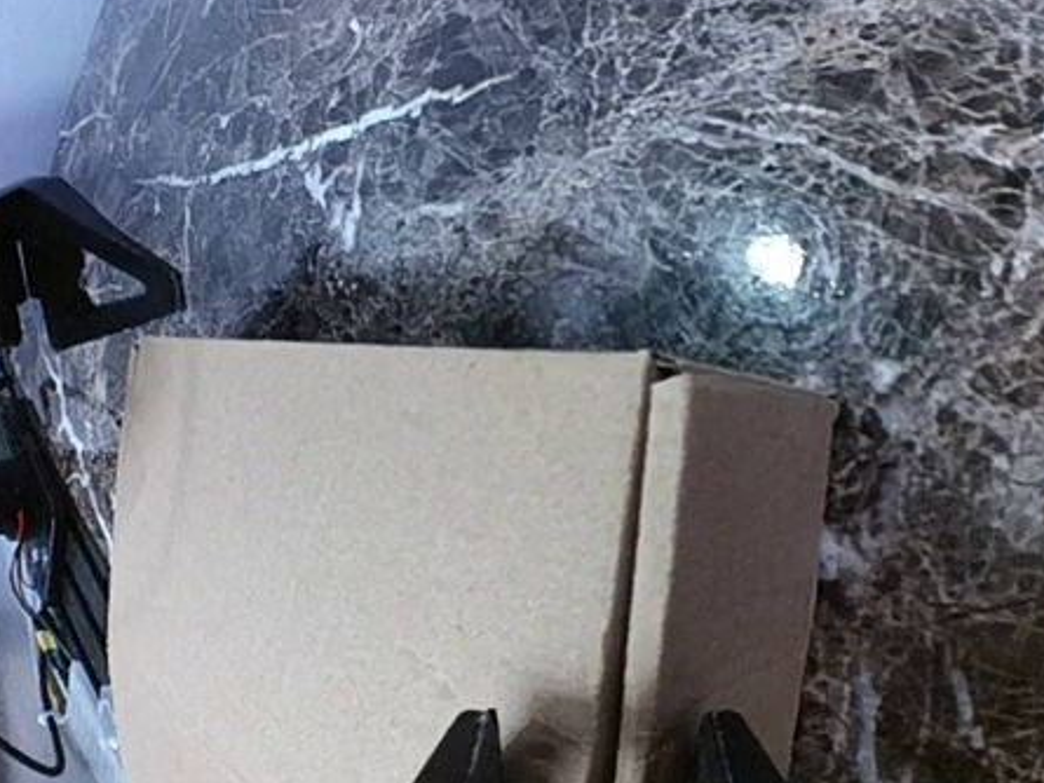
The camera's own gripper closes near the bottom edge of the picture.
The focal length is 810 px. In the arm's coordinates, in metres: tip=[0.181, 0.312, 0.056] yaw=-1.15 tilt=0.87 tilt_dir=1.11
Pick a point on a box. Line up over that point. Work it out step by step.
Box: at (376, 542)
Spot straight below the gripper: (600, 747)
Error right in the image ≈ -0.037 m
Error up in the image ≈ 0.025 m
Image right, in the arm's axes = (cos(yaw), sin(yaw)) = (cos(-1.15), sin(-1.15)) = (0.408, -0.913)
Image up, in the arm's axes = (-sin(yaw), cos(yaw)) = (0.913, 0.408)
Move = error right × image right + error up × image up = -0.037 × (0.408, -0.913) + 0.025 × (0.913, 0.408) = (0.008, 0.044) m
Goal = tip + move = (0.181, 0.312) + (0.008, 0.044) = (0.189, 0.356) m
Distance to move = √(0.008² + 0.044²) = 0.045 m
Already lined up (within 0.02 m)? 0.045 ≥ 0.02, so no
